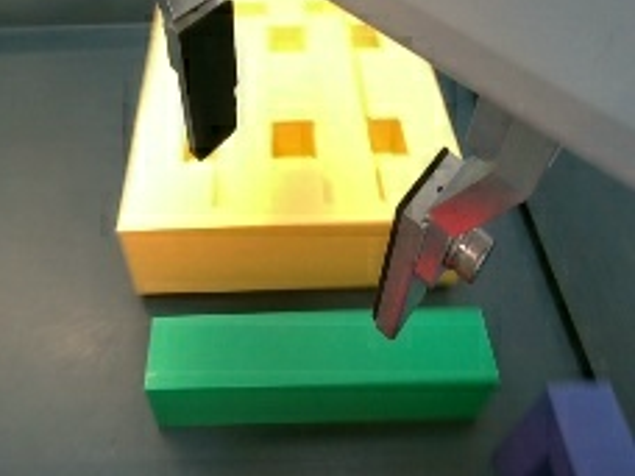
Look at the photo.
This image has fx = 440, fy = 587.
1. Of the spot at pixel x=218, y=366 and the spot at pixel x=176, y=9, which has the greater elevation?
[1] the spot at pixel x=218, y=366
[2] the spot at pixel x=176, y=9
2
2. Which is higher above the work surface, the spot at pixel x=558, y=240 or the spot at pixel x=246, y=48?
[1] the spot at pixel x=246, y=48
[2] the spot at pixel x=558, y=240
1
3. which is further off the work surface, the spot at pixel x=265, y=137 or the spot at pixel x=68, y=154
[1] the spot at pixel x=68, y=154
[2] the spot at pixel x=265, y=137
2
